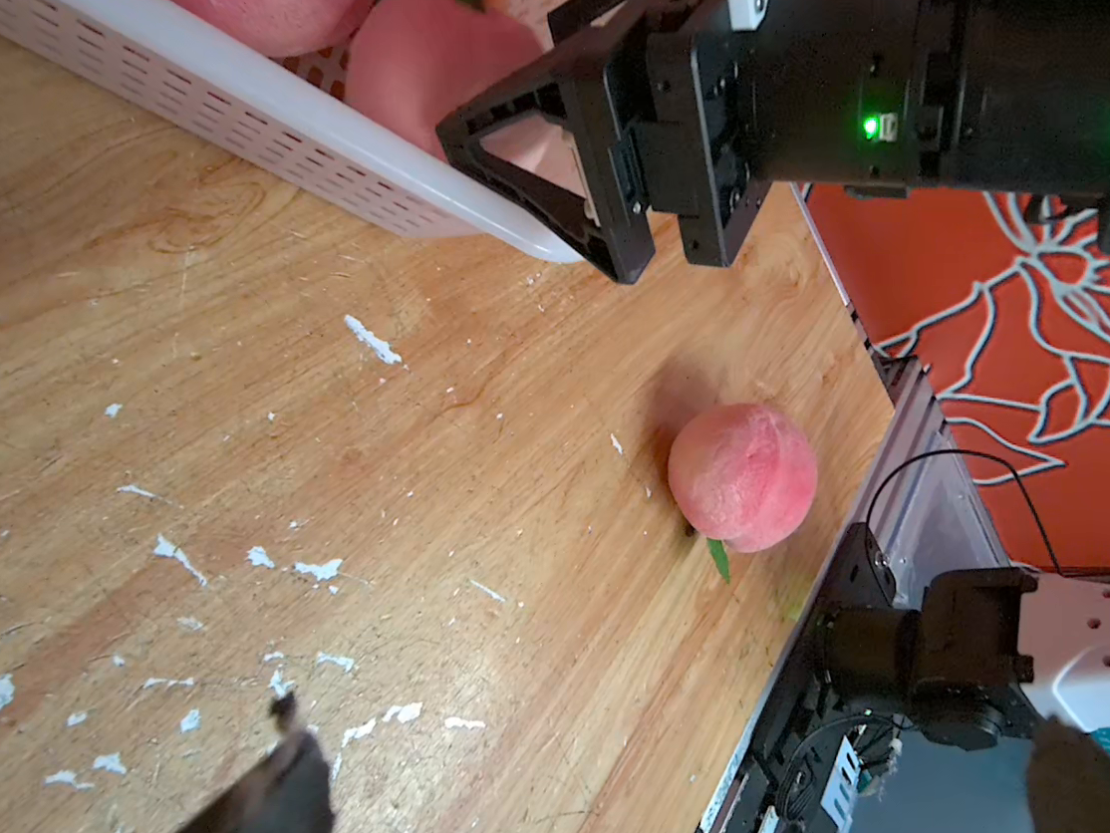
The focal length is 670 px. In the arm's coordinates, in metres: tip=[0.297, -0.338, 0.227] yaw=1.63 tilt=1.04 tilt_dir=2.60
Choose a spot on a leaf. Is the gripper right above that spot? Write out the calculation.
Leaf: pixel (718, 558)
Where the gripper would land: (249, 684)
Gap right in the image ≈ 0.228 m
Gap up in the image ≈ 0.053 m
Image right, in the arm's axes = (cos(yaw), sin(yaw)) = (cos(1.63), sin(1.63)) = (-0.059, 0.998)
Image up, in the arm's axes = (-sin(yaw), cos(yaw)) = (-0.998, -0.059)
Move = gap right × image right + gap up × image up = 0.228 × (-0.059, 0.998) + 0.053 × (-0.998, -0.059) = (-0.066, 0.224) m
Goal = tip + move = (0.297, -0.338) + (-0.066, 0.224) = (0.231, -0.114) m
Length of the move = √((-0.066)² + 0.224²) = 0.234 m
Lined up (within 0.02 m)? 0.234 ≥ 0.02, so no
